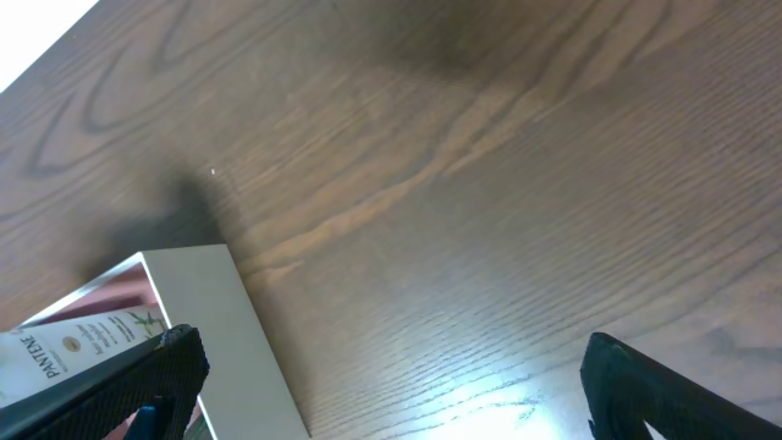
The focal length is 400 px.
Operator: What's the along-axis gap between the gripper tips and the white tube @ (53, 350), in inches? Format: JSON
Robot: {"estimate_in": 4.2}
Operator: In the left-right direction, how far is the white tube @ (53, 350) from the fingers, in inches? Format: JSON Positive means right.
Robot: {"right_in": -7.9}
